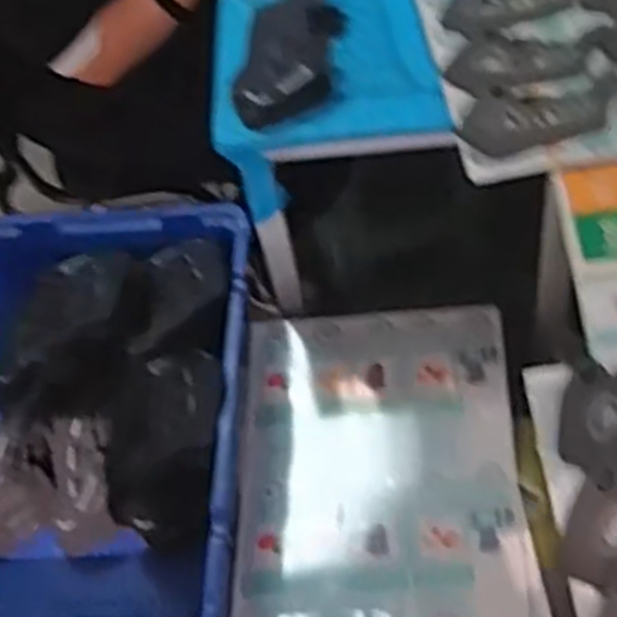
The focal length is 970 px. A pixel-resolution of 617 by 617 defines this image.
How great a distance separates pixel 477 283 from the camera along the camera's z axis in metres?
2.04

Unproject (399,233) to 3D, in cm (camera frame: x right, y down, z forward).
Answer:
(19.6, -15.9, 206.0)

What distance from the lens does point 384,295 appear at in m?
2.10

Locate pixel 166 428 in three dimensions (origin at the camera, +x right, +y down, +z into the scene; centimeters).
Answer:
(-18.3, 15.5, 125.7)

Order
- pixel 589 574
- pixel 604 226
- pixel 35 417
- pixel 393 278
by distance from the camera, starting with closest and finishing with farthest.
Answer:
pixel 589 574 → pixel 604 226 → pixel 35 417 → pixel 393 278

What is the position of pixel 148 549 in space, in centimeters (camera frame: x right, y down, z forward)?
(-22.7, 34.3, 138.3)

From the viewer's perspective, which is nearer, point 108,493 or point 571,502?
point 571,502

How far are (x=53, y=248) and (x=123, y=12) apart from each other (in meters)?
0.37

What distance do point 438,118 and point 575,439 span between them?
484 mm

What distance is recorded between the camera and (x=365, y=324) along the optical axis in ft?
5.10

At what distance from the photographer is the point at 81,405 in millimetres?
1452

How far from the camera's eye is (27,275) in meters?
1.51

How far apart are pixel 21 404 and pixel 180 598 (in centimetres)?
36.7

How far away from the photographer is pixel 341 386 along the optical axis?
4.964ft

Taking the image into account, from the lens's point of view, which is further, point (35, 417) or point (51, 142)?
point (51, 142)

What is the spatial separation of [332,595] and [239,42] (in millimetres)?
810

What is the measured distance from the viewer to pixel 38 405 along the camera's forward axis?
143.3 centimetres

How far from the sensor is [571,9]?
1339 millimetres

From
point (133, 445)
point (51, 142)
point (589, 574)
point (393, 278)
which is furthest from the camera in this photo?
point (393, 278)

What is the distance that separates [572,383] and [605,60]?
19.88 inches

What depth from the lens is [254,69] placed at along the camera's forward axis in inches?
52.03

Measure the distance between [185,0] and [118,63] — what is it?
0.482 feet
